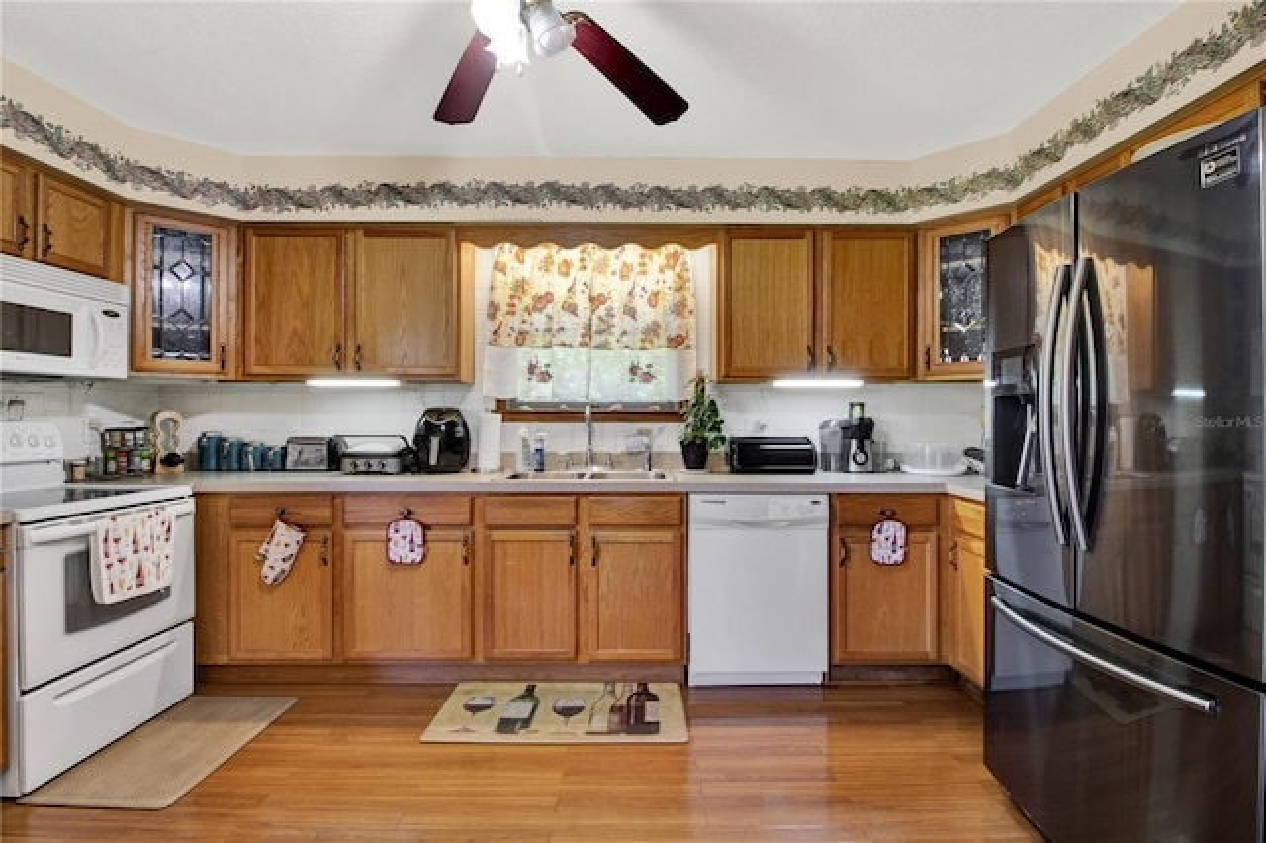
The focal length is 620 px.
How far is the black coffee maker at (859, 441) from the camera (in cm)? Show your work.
Edges: (858, 416), (860, 472)
Actual size ≈ 28.3 cm
Size in the image = √((860 - 858)² + (472 - 416)²) = 56 px
Depth = focal length · actual size / size in the image = 620 · 28.3 / 56 = 313.3 cm
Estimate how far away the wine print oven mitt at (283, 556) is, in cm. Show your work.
Edges: (293, 524), (263, 584)
Actual size ≈ 29.3 cm
Size in the image = √((293 - 263)² + (584 - 524)²) = 67 px
Depth = focal length · actual size / size in the image = 620 · 29.3 / 67 = 271.1 cm
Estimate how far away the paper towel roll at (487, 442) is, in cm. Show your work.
Edges: (489, 411), (488, 472)
Actual size ≈ 31.0 cm
Size in the image = √((489 - 488)² + (472 - 411)²) = 61 px
Depth = focal length · actual size / size in the image = 620 · 31.0 / 61 = 315.1 cm
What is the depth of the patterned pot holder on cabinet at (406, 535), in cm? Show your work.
Edges: (406, 510), (406, 566)
Actual size ≈ 24.4 cm
Size in the image = 566 - 510 = 56 px
Depth = focal length · actual size / size in the image = 620 · 24.4 / 56 = 270.1 cm
